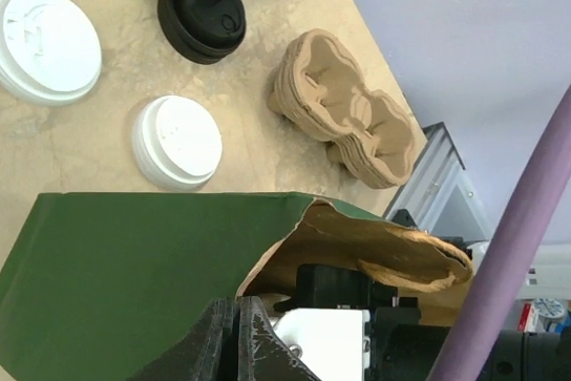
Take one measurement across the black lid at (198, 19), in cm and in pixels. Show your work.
Real size ≈ 8.8 cm
Edge pixels: (159, 19), (246, 19)
Size in pixels = 246 - 159 = 87 px
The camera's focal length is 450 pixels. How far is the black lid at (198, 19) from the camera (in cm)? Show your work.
Depth = focal length * real size / size in pixels = 450 * 8.8 / 87 = 45.5 cm
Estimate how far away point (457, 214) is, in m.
0.765
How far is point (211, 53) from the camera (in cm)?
45.3
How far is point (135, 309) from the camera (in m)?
0.187
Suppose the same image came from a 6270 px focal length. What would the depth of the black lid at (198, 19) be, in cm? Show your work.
Depth = focal length * real size / size in pixels = 6270 * 8.8 / 87 = 634.2 cm
